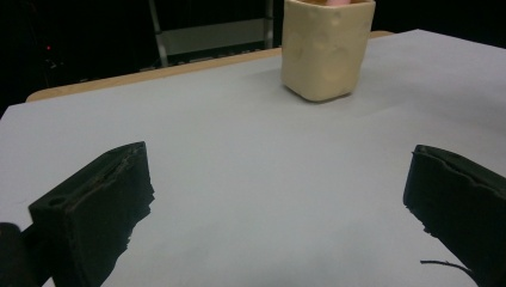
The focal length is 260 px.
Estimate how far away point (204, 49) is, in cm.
175.0
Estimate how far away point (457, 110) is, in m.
0.311
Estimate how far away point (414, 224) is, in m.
0.185
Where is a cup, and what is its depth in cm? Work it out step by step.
Location: (327, 50)
Opposite edges: (282, 50), (364, 50)
Size in pixels = 364 - 282 = 82 px
True size ≈ 9.8 cm
Depth = focal length × true size / size in pixels = 260 × 9.8 / 82 = 31.1 cm
